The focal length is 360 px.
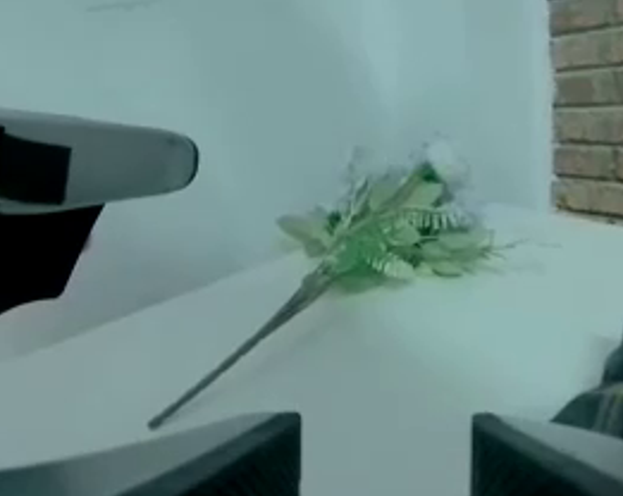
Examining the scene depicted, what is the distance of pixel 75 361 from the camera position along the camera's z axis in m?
0.28

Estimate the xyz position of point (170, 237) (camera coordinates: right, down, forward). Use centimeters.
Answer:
(-17.1, -1.2, 43.4)

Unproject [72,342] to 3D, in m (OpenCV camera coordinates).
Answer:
(-0.223, 0.086, 0.312)

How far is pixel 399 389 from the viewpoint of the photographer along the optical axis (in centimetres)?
18.2

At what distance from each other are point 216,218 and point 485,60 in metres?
0.41

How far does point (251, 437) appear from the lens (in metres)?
0.09

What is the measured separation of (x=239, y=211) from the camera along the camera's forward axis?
18.33 inches

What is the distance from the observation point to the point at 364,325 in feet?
0.80

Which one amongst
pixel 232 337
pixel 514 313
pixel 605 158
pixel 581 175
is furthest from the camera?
pixel 581 175

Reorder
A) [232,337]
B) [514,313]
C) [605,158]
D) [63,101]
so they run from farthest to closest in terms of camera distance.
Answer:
[605,158]
[63,101]
[232,337]
[514,313]

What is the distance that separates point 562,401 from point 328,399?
12.1cm

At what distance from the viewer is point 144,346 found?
0.921 ft

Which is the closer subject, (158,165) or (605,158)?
(158,165)

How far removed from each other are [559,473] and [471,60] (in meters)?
0.48

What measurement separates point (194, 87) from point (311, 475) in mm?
412

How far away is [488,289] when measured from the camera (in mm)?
247

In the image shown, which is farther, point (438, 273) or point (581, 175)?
point (581, 175)

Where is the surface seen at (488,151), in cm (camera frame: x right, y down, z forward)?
(24.3, -13.6, 45.0)

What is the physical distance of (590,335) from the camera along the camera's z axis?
0.17 meters

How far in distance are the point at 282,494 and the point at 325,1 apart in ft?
1.79

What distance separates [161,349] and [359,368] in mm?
160

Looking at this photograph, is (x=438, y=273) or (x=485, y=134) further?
(x=485, y=134)

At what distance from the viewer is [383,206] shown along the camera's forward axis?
0.915 ft
